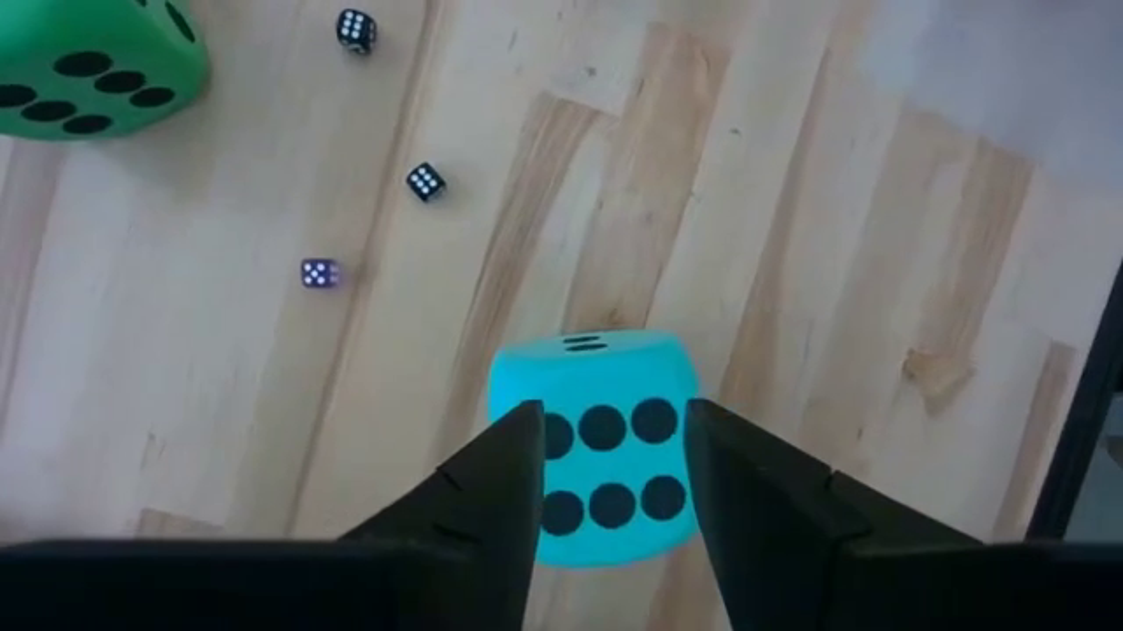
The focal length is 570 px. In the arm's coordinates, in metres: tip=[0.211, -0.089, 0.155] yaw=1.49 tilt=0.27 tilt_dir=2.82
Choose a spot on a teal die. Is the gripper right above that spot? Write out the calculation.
Teal die: pixel (609, 379)
Going straight down, the gripper lands at: (575, 343)
Gap right in the picture: about 0.011 m
Gap up in the picture: about -0.010 m
Picture right, in the arm's axes = (cos(yaw), sin(yaw)) = (cos(1.49), sin(1.49)) = (0.081, 0.997)
Picture up, in the arm's axes = (-sin(yaw), cos(yaw)) = (-0.997, 0.081)
Move = gap right * picture right + gap up * picture up = 0.011 * (0.081, 0.997) + (-0.010) * (-0.997, 0.081) = (0.011, 0.010) m
Target = tip + move = (0.211, -0.089) + (0.011, 0.010) = (0.222, -0.079) m
Distance to move = sqrt(0.011^2 + 0.010^2) = 0.015 m
Lined up (within 0.02 m)? 0.015 < 0.02, so yes
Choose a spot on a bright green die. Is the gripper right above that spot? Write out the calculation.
Bright green die: pixel (102, 58)
Going straight down, the gripper lands at: (575, 343)
Gap right in the picture: about -0.170 m
Gap up in the picture: about 0.106 m
Picture right, in the arm's axes = (cos(yaw), sin(yaw)) = (cos(1.49), sin(1.49)) = (0.081, 0.997)
Picture up, in the arm's axes = (-sin(yaw), cos(yaw)) = (-0.997, 0.081)
Move = gap right * picture right + gap up * picture up = -0.170 * (0.081, 0.997) + 0.106 * (-0.997, 0.081) = (-0.119, -0.161) m
Target = tip + move = (0.211, -0.089) + (-0.119, -0.161) = (0.092, -0.250) m
Distance to move = sqrt((-0.119)^2 + (-0.161)^2) = 0.200 m
Lined up (within 0.02 m)? 0.200 >= 0.02, so no
